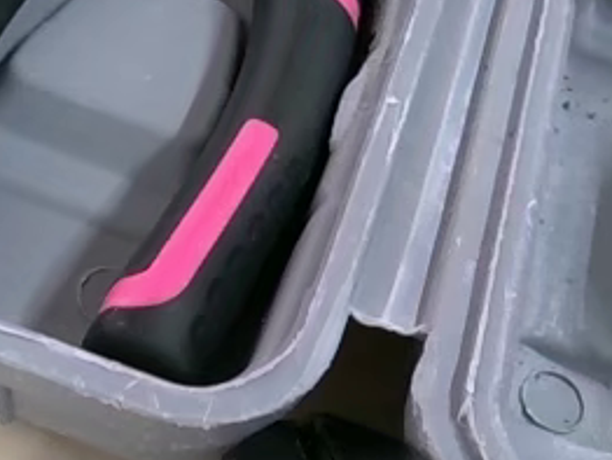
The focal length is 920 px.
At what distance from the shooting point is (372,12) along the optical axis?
0.396 feet

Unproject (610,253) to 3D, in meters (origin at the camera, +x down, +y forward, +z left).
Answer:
(0.003, 0.114, -0.037)

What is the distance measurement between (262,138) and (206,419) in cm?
3.5

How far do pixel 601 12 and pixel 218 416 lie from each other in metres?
0.09

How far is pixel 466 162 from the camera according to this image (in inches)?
4.03

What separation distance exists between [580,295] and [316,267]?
3.6 centimetres

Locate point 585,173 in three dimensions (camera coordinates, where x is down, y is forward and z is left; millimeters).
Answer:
(-7, 121, -35)

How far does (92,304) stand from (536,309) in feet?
0.17

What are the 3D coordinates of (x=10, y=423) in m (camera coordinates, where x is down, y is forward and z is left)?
(0.021, 0.094, 0.031)

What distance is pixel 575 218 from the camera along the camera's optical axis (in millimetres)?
117

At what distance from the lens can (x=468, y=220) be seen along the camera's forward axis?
0.318 ft

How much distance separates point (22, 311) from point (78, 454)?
17 mm

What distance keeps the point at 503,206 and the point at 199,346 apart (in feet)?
0.12

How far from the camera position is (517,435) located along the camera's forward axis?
83 millimetres

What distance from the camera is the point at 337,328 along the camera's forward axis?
0.08m

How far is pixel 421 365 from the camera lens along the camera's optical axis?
84mm

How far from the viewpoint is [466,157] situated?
103 mm

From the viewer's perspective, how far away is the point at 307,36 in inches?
4.46
